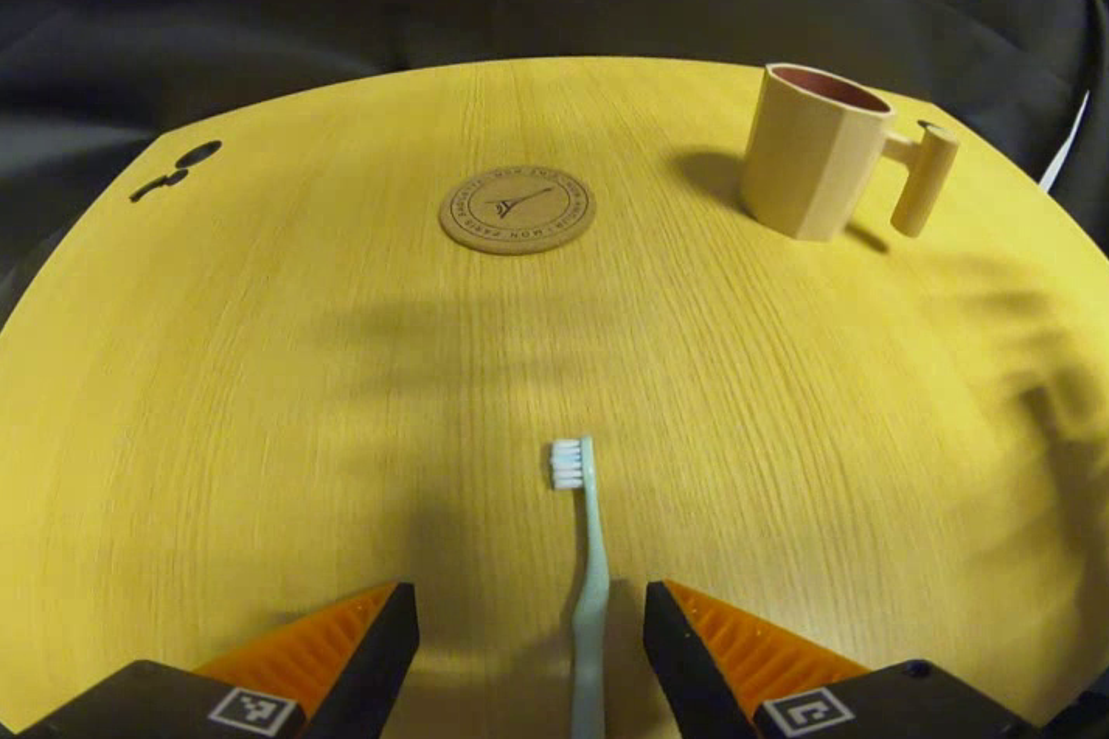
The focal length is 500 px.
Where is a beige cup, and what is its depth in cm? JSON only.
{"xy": [814, 149], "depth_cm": 20.1}
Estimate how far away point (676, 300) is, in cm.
23.4
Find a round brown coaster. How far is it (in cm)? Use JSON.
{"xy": [514, 210], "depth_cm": 27.8}
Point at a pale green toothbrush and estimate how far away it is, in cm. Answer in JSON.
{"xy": [586, 627], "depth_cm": 14.3}
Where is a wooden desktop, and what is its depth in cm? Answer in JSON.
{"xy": [239, 393], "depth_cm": 20.7}
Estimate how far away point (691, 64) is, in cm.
44.6
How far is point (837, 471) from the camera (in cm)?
17.6
